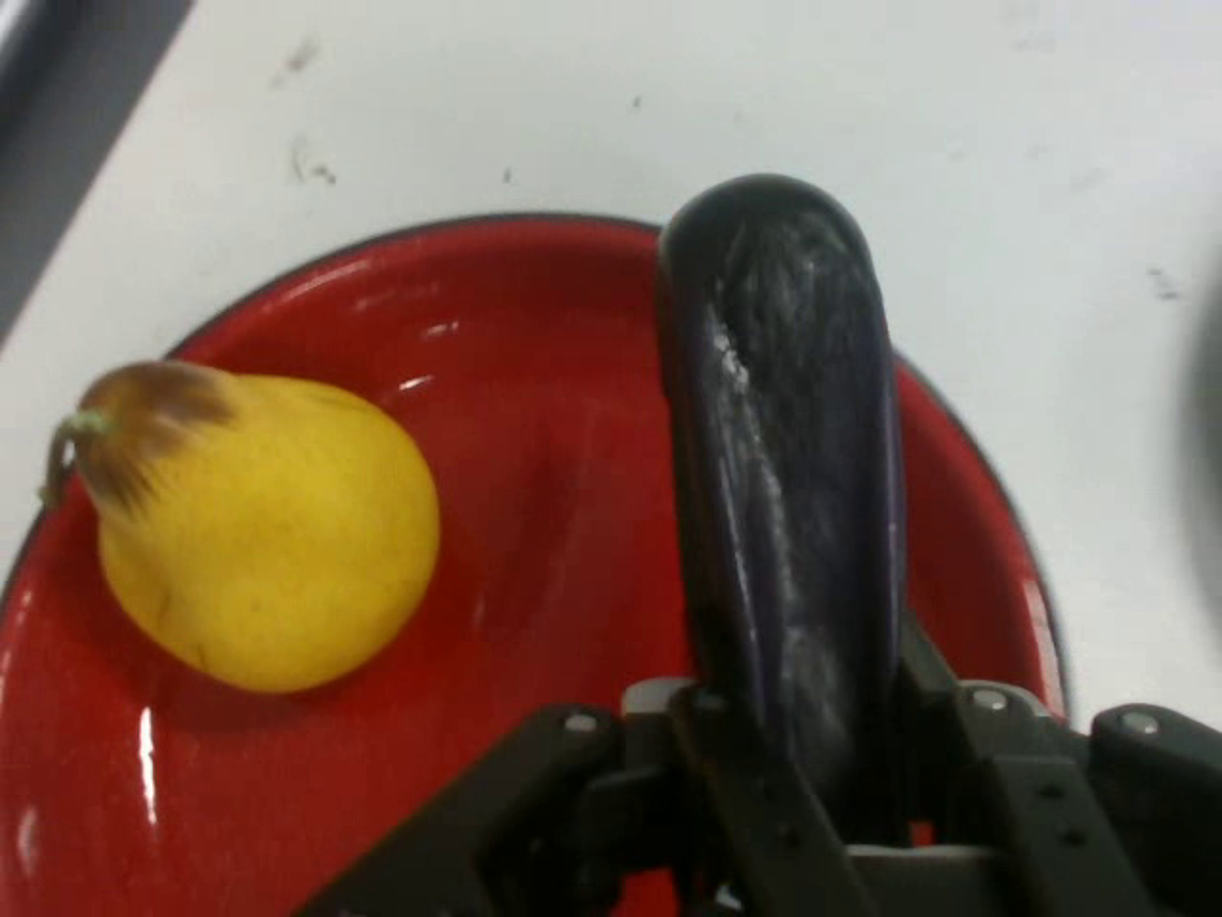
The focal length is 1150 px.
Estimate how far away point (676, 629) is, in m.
0.296
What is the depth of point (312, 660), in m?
0.265
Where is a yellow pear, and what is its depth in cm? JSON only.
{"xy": [270, 526], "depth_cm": 25.6}
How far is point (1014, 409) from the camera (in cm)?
31.0
